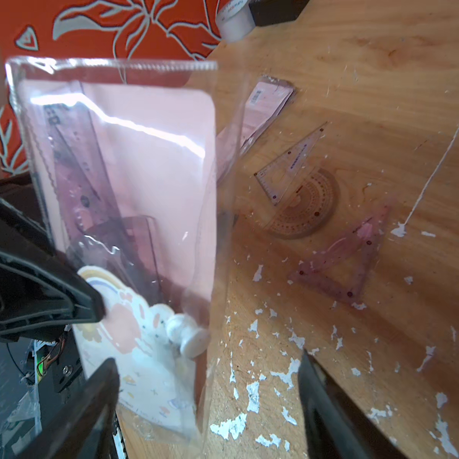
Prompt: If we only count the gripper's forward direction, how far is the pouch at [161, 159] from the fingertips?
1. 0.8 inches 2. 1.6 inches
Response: 1. 0.8 inches

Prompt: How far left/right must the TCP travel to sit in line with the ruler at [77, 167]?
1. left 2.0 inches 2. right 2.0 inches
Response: 1. left 2.0 inches

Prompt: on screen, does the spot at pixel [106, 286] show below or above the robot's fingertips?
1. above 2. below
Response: 1. above

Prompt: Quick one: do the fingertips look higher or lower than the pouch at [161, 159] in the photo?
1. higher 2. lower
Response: 2. lower

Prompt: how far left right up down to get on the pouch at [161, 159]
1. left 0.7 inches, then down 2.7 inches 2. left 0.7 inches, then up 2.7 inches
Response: 2. left 0.7 inches, then up 2.7 inches

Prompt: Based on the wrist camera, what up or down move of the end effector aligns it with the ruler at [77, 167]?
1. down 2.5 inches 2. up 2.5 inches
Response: 2. up 2.5 inches

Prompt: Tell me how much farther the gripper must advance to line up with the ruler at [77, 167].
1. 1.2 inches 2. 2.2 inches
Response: 1. 1.2 inches

